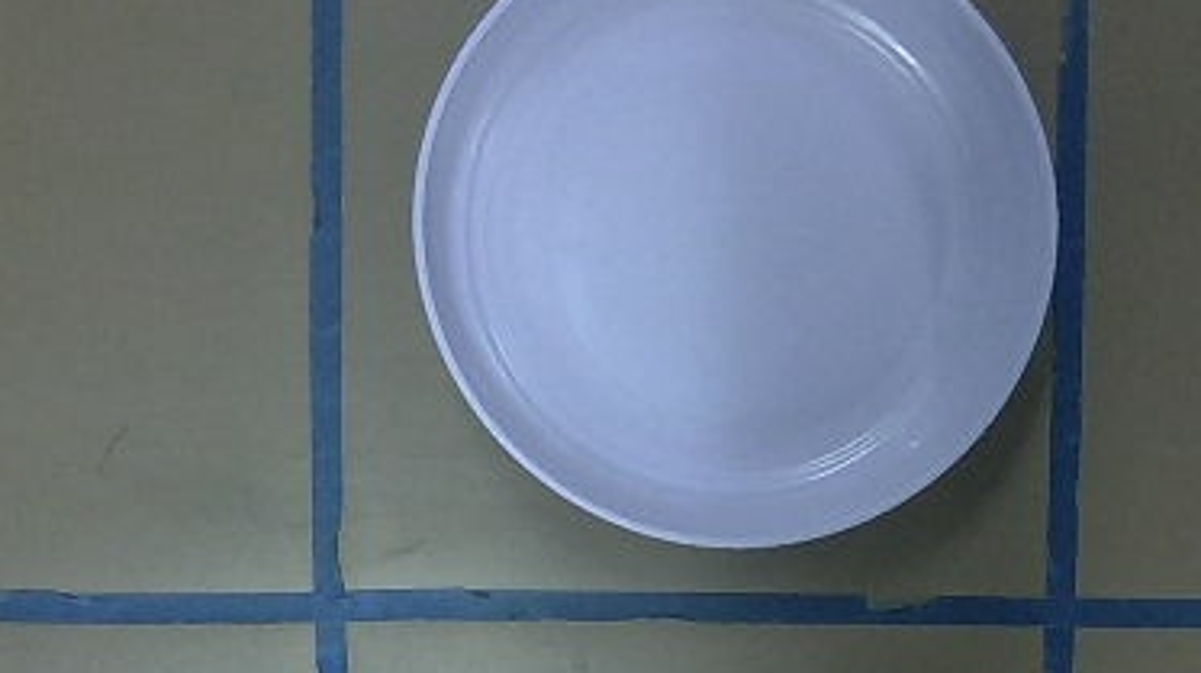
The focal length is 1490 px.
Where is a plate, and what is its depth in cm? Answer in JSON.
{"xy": [742, 217], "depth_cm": 48.8}
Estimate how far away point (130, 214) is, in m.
0.488
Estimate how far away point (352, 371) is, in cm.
49.3
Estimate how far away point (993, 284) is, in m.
0.480
